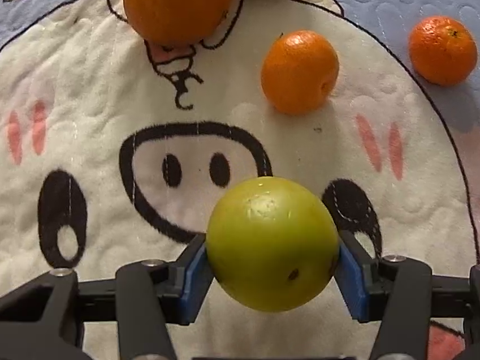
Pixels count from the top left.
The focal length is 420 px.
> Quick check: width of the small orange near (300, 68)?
0.036 m.
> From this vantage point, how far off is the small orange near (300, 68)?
0.189 m.
